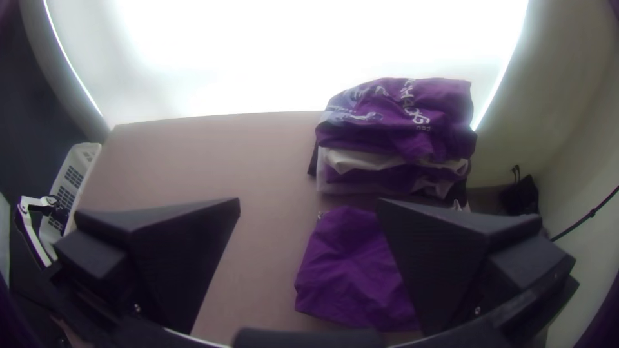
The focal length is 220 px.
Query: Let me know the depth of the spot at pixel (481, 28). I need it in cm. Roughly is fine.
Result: About 43 centimetres from the camera.
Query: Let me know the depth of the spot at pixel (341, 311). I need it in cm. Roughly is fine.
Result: About 23 centimetres from the camera.
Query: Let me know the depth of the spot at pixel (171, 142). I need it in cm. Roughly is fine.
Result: About 57 centimetres from the camera.
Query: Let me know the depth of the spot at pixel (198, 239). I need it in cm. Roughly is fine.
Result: About 7 centimetres from the camera.
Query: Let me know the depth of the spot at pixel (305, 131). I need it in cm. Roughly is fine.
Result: About 54 centimetres from the camera.
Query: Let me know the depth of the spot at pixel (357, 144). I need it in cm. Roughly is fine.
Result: About 35 centimetres from the camera.
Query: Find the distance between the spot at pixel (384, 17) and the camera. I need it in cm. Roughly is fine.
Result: It's about 48 centimetres away.
